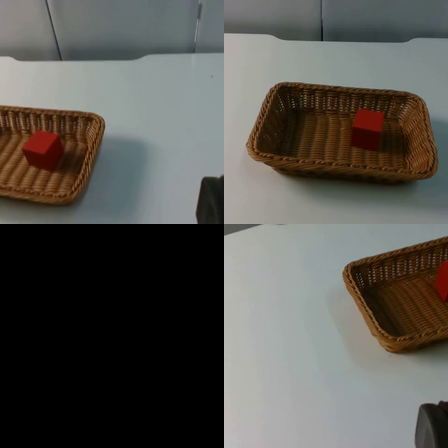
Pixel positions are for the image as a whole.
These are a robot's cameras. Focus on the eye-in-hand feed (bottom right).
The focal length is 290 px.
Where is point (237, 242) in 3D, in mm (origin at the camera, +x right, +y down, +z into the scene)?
(-233, -220, 684)

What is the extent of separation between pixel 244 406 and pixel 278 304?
20.9 cm

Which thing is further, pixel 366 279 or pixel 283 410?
pixel 366 279

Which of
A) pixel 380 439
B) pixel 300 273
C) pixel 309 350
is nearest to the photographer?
pixel 380 439

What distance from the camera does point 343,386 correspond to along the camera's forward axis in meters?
0.43

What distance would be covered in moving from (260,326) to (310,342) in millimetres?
100

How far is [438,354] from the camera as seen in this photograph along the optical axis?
1.503 ft

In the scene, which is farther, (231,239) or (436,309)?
(231,239)

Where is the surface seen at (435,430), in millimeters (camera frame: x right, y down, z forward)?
(33, 31, 95)

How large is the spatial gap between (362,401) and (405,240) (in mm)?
397

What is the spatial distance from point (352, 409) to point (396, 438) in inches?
2.75

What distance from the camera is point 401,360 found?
1.493 ft

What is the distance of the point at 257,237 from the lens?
0.69 metres

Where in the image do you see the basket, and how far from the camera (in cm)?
(357, 294), 47.8 cm

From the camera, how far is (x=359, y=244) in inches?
25.55

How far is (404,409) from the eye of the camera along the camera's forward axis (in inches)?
16.01

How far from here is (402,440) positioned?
15.03 inches

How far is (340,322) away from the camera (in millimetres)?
512
